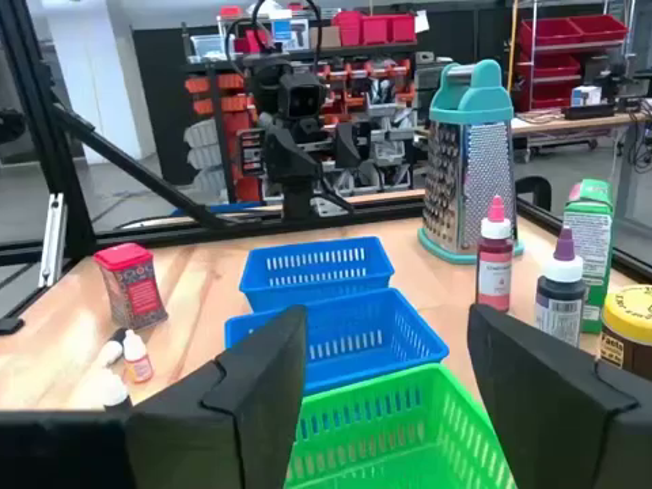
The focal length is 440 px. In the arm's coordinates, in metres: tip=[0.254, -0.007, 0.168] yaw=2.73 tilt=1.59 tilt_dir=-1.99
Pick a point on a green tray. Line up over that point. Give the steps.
Green tray: at (393, 432)
Spot straight below the gripper: below the picture
Gap right in the picture ≈ 0.007 m
Gap up in the picture ≈ 0.134 m
Picture right, in the arm's axes = (cos(yaw), sin(yaw)) = (cos(2.73), sin(2.73)) = (-0.916, 0.400)
Picture up, in the arm's axes = (-sin(yaw), cos(yaw)) = (-0.400, -0.916)
Move = gap right × picture right + gap up × picture up = 0.007 × (-0.916, 0.400) + 0.134 × (-0.400, -0.916) = (-0.060, -0.120) m
New position = tip + move = (0.254, -0.007) + (-0.060, -0.120) = (0.194, -0.127) m
Length of the move = √((-0.060)² + (-0.120)²) = 0.134 m
Lined up before moving (within 0.02 m)? 0.134 ≥ 0.02, so no
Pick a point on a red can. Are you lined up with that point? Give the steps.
Red can: at (125, 260)
Spot straight below the gripper: below the picture
Gap right in the picture ≈ -0.245 m
Gap up in the picture ≈ 0.326 m
Picture right, in the arm's axes = (cos(yaw), sin(yaw)) = (cos(2.73), sin(2.73)) = (-0.916, 0.400)
Picture up, in the arm's axes = (-sin(yaw), cos(yaw)) = (-0.400, -0.916)
Move = gap right × picture right + gap up × picture up = -0.245 × (-0.916, 0.400) + 0.326 × (-0.400, -0.916) = (0.094, -0.397) m
New position = tip + move = (0.254, -0.007) + (0.094, -0.397) = (0.348, -0.404) m
Length of the move = √(0.094² + (-0.397)²) = 0.408 m
Lined up (within 0.02 m)? 0.408 ≥ 0.02, so no
